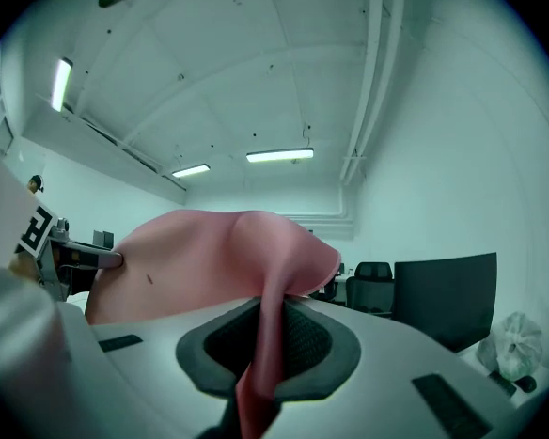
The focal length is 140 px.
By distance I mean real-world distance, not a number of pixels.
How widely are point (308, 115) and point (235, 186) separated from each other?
284.0 centimetres

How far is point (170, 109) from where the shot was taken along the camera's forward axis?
177.2 cm

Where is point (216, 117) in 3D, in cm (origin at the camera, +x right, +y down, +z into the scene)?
(-104.3, -185.2, 218.0)

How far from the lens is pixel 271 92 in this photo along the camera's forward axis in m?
1.726

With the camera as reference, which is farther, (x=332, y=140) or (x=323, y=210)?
(x=323, y=210)

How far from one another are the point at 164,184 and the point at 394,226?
18.764 feet

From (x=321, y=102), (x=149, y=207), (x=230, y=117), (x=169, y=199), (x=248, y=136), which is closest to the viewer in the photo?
(x=321, y=102)

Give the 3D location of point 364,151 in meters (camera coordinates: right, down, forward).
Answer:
(1.749, -1.336, 2.376)

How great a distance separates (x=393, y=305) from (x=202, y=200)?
5043 mm

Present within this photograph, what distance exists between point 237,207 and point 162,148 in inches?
101.40

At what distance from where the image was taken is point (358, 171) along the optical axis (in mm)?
2860

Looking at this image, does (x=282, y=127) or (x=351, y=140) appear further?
(x=282, y=127)

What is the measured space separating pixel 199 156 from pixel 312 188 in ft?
9.919

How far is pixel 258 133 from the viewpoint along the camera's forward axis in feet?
8.362

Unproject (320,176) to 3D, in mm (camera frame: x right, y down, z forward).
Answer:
(1183, -1131, 3535)

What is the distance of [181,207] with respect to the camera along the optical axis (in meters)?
4.519

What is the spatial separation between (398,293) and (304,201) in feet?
10.969

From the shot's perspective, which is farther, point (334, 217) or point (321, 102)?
point (334, 217)

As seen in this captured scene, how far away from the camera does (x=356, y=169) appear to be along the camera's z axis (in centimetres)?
283.4

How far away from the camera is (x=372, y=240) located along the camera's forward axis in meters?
2.177

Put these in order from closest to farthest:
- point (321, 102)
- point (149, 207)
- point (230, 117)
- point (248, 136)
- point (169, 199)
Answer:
1. point (321, 102)
2. point (230, 117)
3. point (248, 136)
4. point (149, 207)
5. point (169, 199)

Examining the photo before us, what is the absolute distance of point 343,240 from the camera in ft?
10.455

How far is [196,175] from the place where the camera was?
402.6 centimetres
